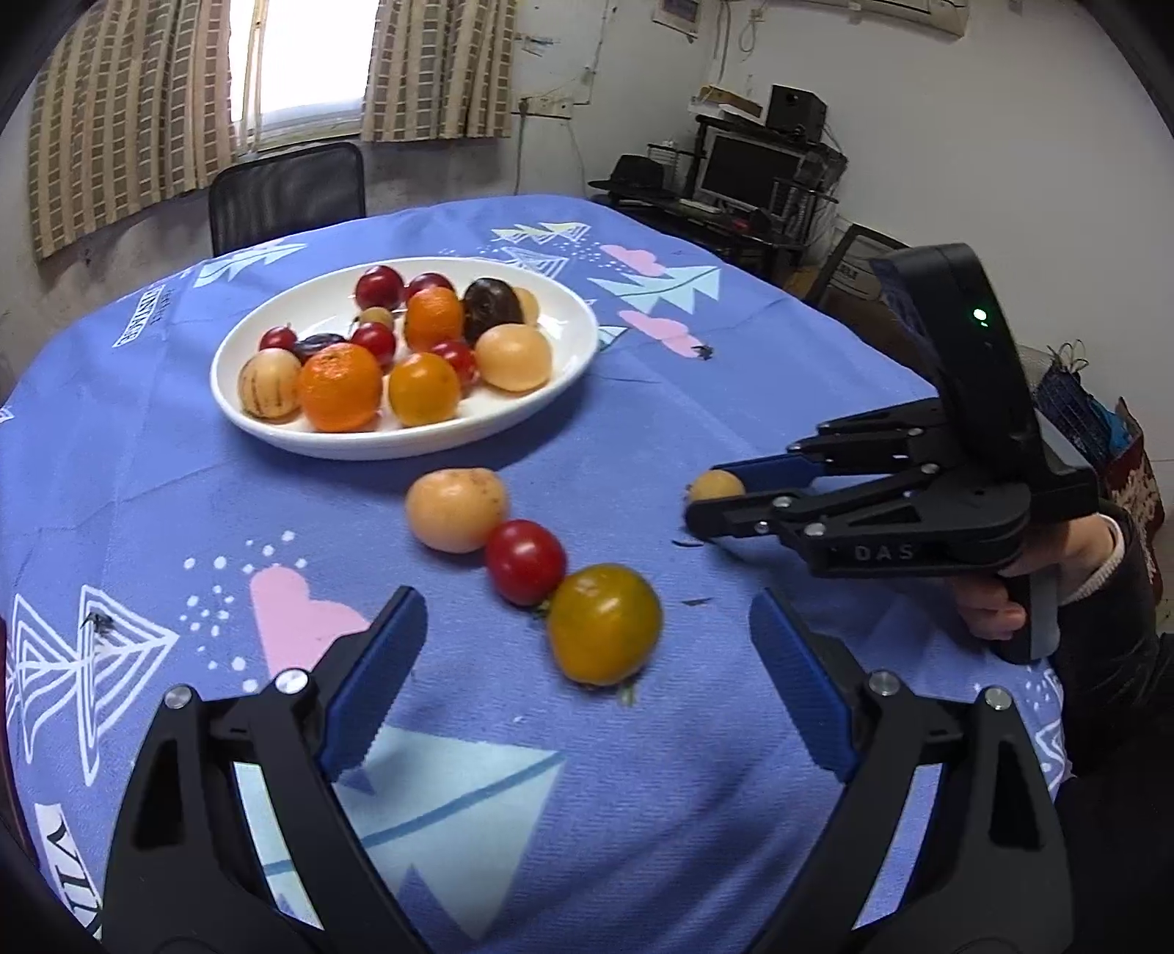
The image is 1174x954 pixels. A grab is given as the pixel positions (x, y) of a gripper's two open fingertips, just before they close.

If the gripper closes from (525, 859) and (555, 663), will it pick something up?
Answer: No

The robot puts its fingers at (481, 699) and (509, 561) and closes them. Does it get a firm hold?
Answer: No

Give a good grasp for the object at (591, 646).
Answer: [[597, 749], [613, 556]]

